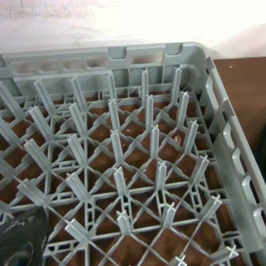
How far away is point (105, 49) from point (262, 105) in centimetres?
31.4

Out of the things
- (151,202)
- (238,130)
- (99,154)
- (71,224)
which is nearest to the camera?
(71,224)

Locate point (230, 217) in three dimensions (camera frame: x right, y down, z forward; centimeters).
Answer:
(13.8, 12.0, 32.3)

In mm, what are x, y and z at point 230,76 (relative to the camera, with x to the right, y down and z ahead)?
(208, -121, 490)

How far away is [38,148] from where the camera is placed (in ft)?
1.107

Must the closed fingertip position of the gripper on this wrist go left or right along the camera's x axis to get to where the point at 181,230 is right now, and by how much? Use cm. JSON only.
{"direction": "right", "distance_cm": 5.3}

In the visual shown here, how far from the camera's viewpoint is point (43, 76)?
43.2 centimetres

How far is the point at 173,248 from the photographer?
307 millimetres

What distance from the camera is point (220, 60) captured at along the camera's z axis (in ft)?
1.703

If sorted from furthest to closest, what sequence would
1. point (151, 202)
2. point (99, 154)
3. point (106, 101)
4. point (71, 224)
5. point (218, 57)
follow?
point (218, 57), point (106, 101), point (99, 154), point (151, 202), point (71, 224)

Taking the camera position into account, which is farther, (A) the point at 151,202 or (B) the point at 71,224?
(A) the point at 151,202

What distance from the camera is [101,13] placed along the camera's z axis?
0.438m

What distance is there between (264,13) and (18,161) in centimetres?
51.9

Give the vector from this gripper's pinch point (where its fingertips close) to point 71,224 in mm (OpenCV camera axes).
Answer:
(-75, 61, 165)

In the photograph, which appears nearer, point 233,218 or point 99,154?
point 233,218

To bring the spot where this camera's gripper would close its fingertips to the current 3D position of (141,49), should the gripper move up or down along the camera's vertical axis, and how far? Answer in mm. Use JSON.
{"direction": "up", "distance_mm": 174}

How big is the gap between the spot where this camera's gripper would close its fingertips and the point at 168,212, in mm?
180

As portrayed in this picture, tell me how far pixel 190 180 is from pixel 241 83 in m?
0.261

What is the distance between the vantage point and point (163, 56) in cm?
42.0

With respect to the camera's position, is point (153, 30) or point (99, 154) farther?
point (153, 30)

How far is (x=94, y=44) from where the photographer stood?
0.488 meters

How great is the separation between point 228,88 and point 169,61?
0.463 ft

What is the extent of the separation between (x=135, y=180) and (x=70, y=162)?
102 millimetres

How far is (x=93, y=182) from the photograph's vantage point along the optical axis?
1.200 ft

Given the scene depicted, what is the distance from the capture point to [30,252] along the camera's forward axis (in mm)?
90

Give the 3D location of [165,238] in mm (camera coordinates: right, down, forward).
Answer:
(43, 140, 313)

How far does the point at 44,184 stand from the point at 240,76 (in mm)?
426
